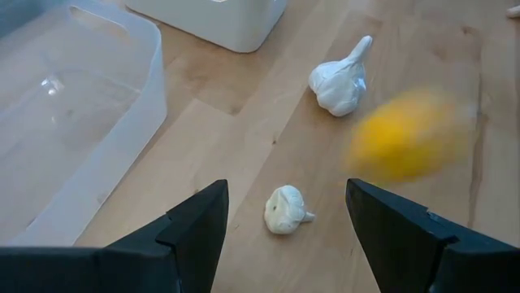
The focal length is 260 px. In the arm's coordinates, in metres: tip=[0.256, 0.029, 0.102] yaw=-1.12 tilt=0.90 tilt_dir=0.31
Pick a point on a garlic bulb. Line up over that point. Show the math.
Garlic bulb: at (286, 214)
Going straight down, the gripper lands at: (252, 247)
Offset right in the picture ≈ 0.021 m
Offset up in the picture ≈ 0.019 m
Picture right, in the arm's axes = (cos(yaw), sin(yaw)) = (cos(-1.12), sin(-1.12)) = (0.436, -0.900)
Picture up, in the arm's axes = (-sin(yaw), cos(yaw)) = (0.900, 0.436)
Move = offset right × picture right + offset up × picture up = 0.021 × (0.436, -0.900) + 0.019 × (0.900, 0.436) = (0.026, -0.011) m
Target = tip + move = (0.256, 0.029) + (0.026, -0.011) = (0.282, 0.018) m
Length of the move = √(0.026² + (-0.011)²) = 0.028 m
Lined up already (within 0.02 m)? 0.028 ≥ 0.02, so no
